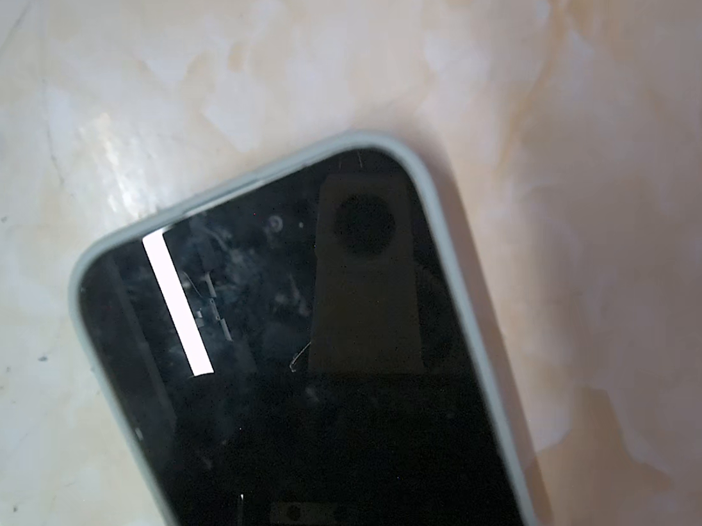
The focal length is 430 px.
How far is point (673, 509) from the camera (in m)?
0.100
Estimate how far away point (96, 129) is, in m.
0.089
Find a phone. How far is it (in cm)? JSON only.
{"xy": [275, 313], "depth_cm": 8.5}
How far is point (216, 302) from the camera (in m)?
0.085
